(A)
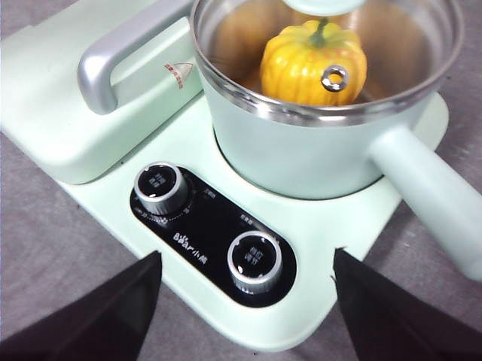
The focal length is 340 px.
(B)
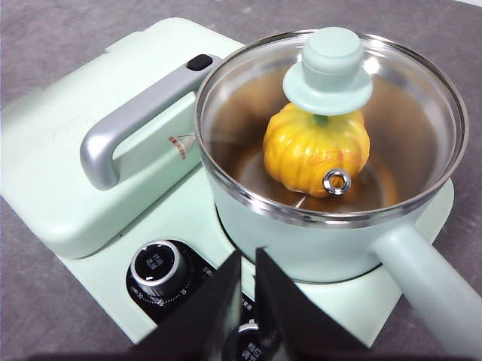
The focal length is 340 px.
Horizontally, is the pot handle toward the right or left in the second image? right
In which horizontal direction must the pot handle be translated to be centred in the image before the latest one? left
